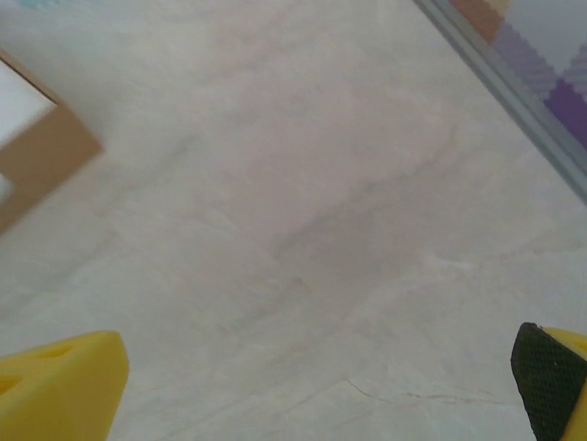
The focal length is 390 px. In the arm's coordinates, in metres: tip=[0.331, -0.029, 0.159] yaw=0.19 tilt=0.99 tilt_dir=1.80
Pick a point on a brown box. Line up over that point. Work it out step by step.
Brown box: pixel (41, 155)
Spot straight below the gripper: (336, 398)
Offset right in the picture ≈ -0.202 m
Offset up in the picture ≈ 0.151 m
Picture right, in the arm's axes = (cos(yaw), sin(yaw)) = (cos(0.19), sin(0.19)) = (0.982, 0.189)
Picture up, in the arm's axes = (-sin(yaw), cos(yaw)) = (-0.189, 0.982)
Move = offset right × picture right + offset up × picture up = -0.202 × (0.982, 0.189) + 0.151 × (-0.189, 0.982) = (-0.227, 0.110) m
Target = tip + move = (0.331, -0.029) + (-0.227, 0.110) = (0.104, 0.081) m
Distance to move = √((-0.227)² + 0.110²) = 0.252 m
Lined up to begin with (within 0.02 m)? 0.252 ≥ 0.02, so no
